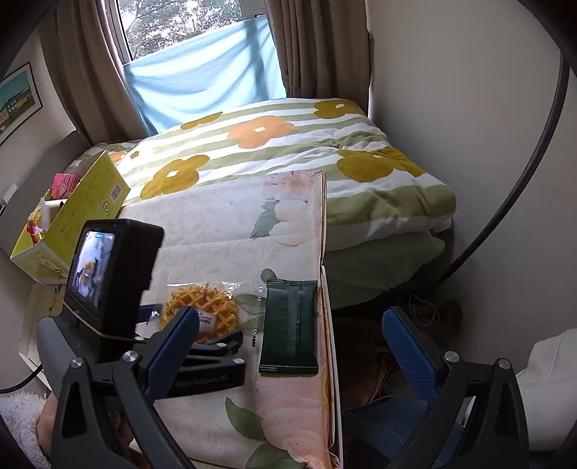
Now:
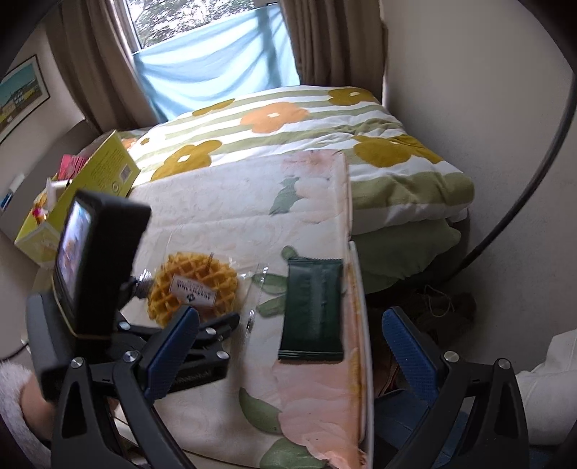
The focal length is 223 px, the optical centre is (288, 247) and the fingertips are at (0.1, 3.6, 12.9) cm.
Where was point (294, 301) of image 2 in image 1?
[273, 320]
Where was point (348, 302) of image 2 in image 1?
[320, 322]
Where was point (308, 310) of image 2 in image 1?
[286, 328]
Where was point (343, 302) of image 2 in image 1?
[317, 322]
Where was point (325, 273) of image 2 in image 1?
[300, 294]
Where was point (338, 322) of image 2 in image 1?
[312, 339]
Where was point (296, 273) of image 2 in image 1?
[274, 294]
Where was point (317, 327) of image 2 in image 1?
[293, 344]
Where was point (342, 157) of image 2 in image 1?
[321, 179]
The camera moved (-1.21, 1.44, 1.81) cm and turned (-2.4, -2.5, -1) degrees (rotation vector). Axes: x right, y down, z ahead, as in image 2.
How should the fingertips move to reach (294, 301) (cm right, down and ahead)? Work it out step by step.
Same point in image 1: (273, 320)
Lens distortion: too large to triangulate
Depth ~ 18.9 cm
Right of the camera = (x - centre x) * depth / focal length = (294 - 288) * 18.9 / 223 = 0.5 cm
Down from the camera = (y - centre y) * depth / focal length = (301 - 247) * 18.9 / 223 = 4.6 cm
Offset = (right, down, depth) - fingertips = (0.5, 4.6, 18.9) - (0.1, 3.6, 12.9) = (0.4, 1.0, 6.0) cm
Is that point where the fingertips would close? no
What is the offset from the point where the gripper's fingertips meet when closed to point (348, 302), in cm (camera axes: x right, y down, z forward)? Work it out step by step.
Same point in image 1: (320, 322)
Lens distortion: small
Corrected for the turn = (320, 322) rotated by (2.4, 2.5, 1) degrees = (328, 313)
Shift in x = 328 - 348 = -20 px
Pixels from centre = 328 - 288 = 40 px
Depth = (focal length * move right - pixels from centre * move ahead) / shift = (223 * (-1.21) - 40 * 1.81) / (-20) = (-269.83 - 72.4) / (-20) = -342.23 / (-20) = 17.1 cm
Right of the camera ~ 4.8 cm
Down from the camera ~ 4.5 cm
Offset = (right, down, depth) - fingertips = (4.8, 4.5, 17.1) - (0.1, 3.6, 12.9) = (4.7, 0.9, 4.2) cm
Is that point where the fingertips would close? no
